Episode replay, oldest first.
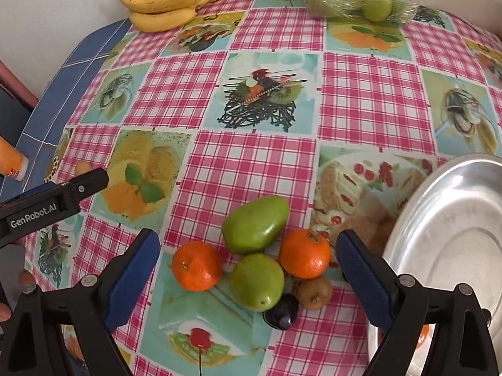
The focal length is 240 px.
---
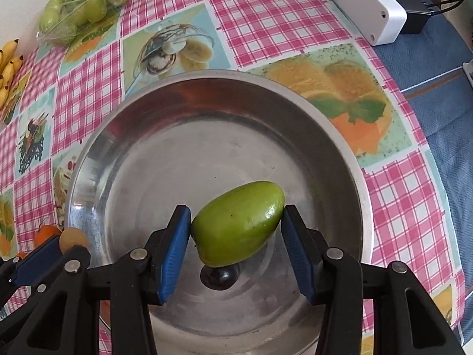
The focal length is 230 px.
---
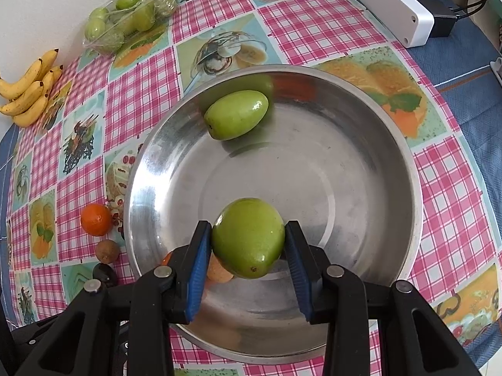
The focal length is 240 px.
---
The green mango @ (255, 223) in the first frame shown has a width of 36 mm.
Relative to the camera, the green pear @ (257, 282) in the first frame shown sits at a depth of 133 mm.
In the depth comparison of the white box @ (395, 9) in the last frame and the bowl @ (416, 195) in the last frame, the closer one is the bowl.
